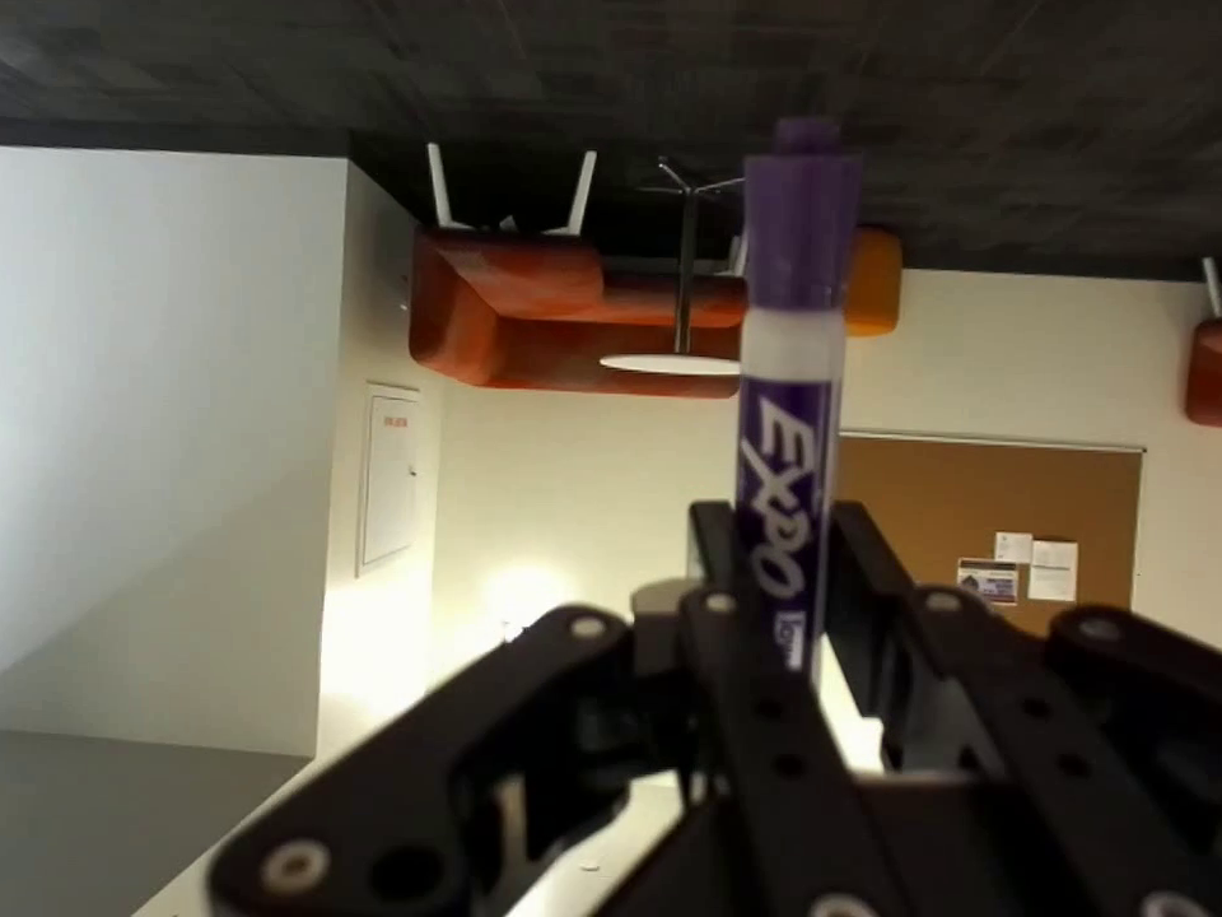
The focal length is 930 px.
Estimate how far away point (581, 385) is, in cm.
444.3
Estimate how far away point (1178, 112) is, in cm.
262.1
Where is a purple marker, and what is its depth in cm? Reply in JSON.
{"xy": [803, 180], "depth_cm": 13.5}
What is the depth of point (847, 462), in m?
4.57
